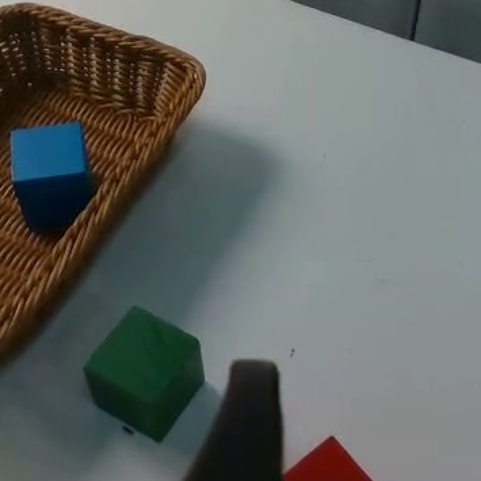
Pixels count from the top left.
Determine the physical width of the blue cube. 51 mm
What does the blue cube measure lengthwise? 76 mm
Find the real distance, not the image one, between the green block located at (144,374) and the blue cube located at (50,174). 158 mm
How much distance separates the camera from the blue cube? 548 mm
